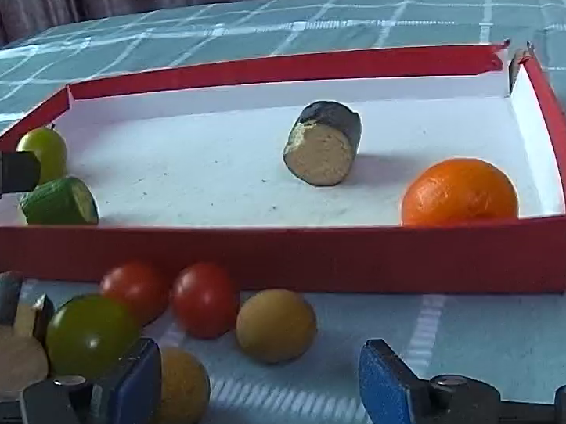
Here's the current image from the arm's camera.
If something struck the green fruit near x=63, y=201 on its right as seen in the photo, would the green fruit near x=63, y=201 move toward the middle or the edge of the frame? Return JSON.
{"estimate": "the edge"}
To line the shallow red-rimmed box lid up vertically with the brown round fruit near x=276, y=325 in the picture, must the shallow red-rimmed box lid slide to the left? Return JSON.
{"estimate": "yes"}
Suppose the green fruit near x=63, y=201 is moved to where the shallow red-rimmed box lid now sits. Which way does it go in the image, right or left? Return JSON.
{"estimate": "right"}
